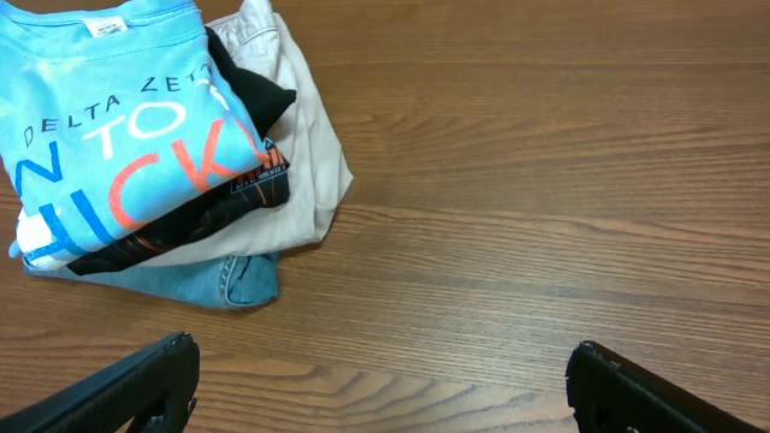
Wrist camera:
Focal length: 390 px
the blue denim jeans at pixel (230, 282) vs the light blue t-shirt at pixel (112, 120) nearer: the light blue t-shirt
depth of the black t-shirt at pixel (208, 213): 31.9cm
